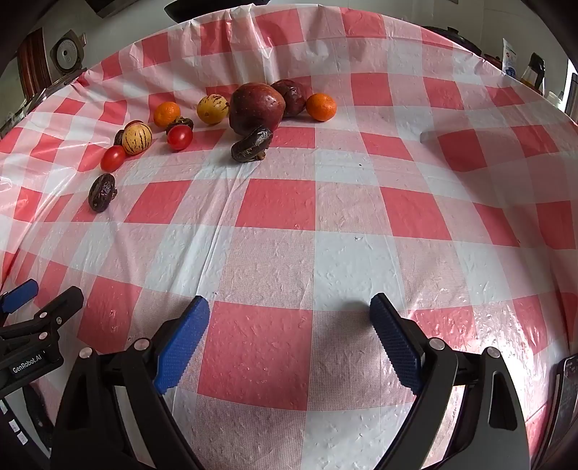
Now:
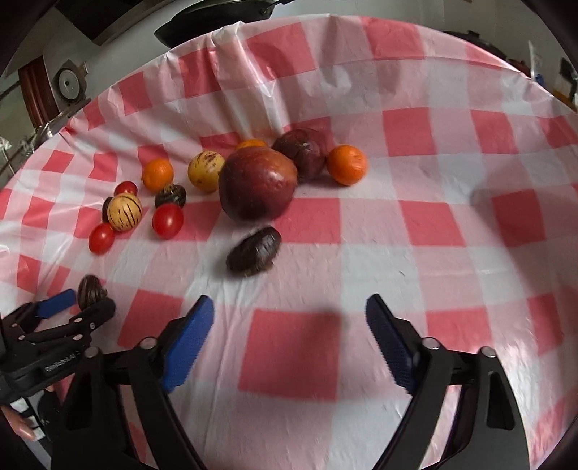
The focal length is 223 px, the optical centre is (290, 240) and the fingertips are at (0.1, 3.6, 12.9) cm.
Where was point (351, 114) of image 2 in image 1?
[326, 74]
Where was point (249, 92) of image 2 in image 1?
[253, 53]
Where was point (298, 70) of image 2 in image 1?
[291, 41]
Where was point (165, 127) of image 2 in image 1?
[178, 78]
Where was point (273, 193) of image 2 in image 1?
[269, 108]
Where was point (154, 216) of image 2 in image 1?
[167, 135]
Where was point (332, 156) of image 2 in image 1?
[310, 99]
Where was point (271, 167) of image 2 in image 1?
[269, 92]
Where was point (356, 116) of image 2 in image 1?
[330, 77]
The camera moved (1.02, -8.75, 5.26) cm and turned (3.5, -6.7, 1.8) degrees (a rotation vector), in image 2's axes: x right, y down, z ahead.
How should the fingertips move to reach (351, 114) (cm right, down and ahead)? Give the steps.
Match in image 1: (326, 74)
Lens distortion: too large to triangulate
Depth by eye: about 20.2 cm
Right of the camera: about 6.4 cm
Down from the camera: about -13.3 cm
From the fingertips = (right, down, depth) - fingertips = (6.4, -13.3, 20.2) - (0.1, 3.6, 12.9) = (6.3, -16.9, 7.3) cm
Between the fingers? no
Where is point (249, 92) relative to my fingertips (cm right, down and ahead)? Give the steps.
Match in image 1: (253, 53)
Lens distortion: too large to triangulate
Depth by eye: about 19.0 cm
Right of the camera: about -4.2 cm
Down from the camera: about -15.2 cm
From the fingertips = (right, down, depth) - fingertips = (-4.2, -15.2, 19.0) - (0.1, 3.6, 12.9) = (-4.3, -18.8, 6.1) cm
Between the fingers? no
